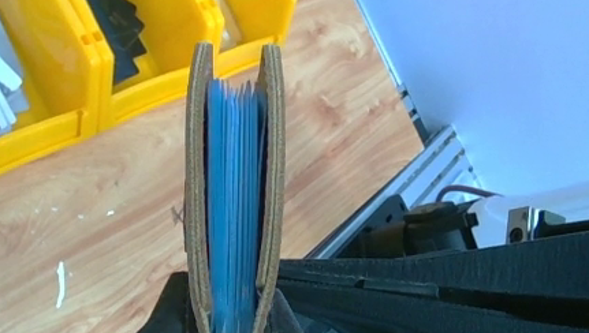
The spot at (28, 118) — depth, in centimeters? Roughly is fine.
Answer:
~42 cm.
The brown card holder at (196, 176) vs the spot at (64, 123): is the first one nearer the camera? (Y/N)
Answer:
Y.
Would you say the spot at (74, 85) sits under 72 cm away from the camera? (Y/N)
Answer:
Y.
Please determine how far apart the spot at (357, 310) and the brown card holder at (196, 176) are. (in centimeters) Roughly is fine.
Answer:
~6 cm.
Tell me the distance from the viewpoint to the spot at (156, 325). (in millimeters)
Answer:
~102 mm.
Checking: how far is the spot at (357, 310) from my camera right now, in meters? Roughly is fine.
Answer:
~0.15 m.
